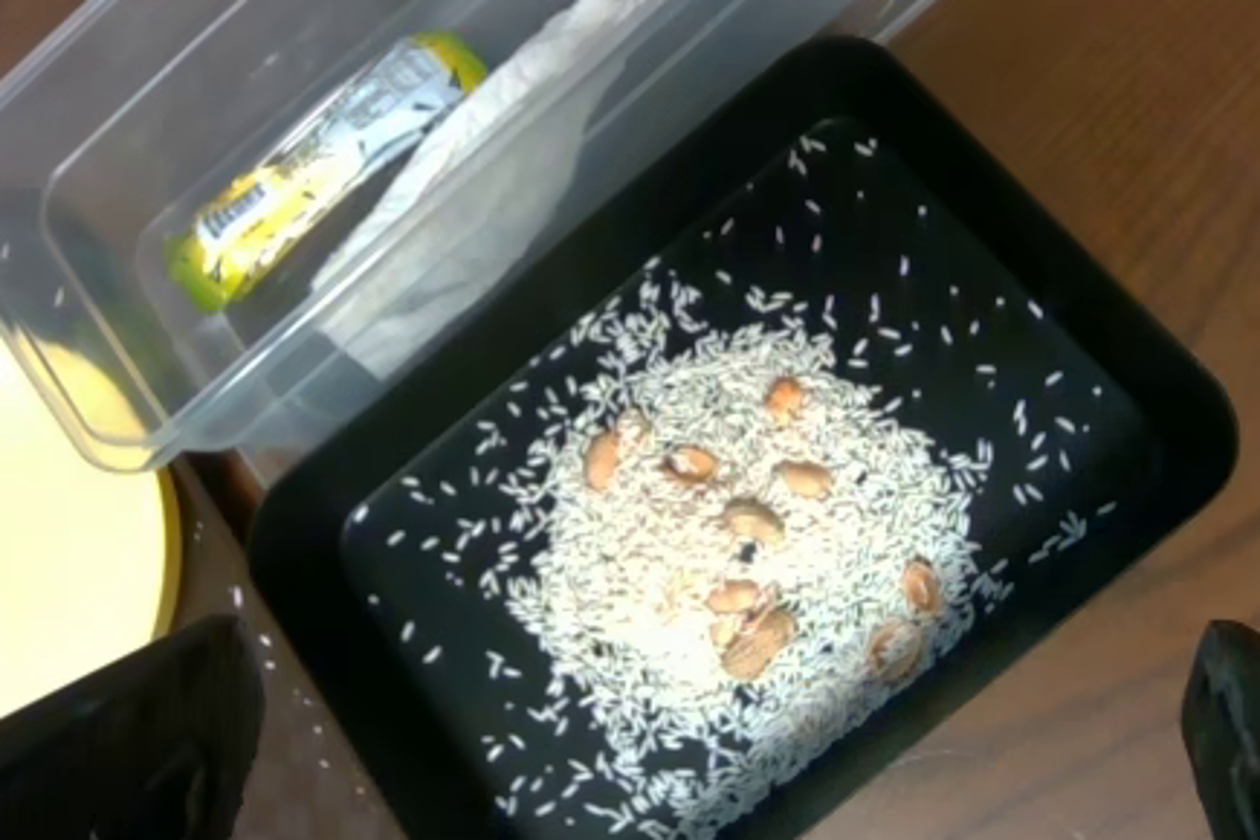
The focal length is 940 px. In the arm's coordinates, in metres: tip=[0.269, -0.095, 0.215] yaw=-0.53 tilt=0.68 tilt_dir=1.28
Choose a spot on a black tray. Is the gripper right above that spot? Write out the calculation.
Black tray: at (829, 157)
Going straight down, the gripper lands at: (839, 615)
Offset right in the picture ≈ 0.001 m
Offset up in the picture ≈ 0.159 m
Picture right, in the arm's axes = (cos(yaw), sin(yaw)) = (cos(-0.53), sin(-0.53)) = (0.863, -0.506)
Picture up, in the arm's axes = (-sin(yaw), cos(yaw)) = (0.506, 0.863)
Move = offset right * picture right + offset up * picture up = 0.001 * (0.863, -0.506) + 0.159 * (0.506, 0.863) = (0.081, 0.137) m
Goal = tip + move = (0.269, -0.095) + (0.081, 0.137) = (0.350, 0.042) m
Length of the move = sqrt(0.081^2 + 0.137^2) = 0.159 m
Lined up (within 0.02 m)? 0.159 >= 0.02, so no
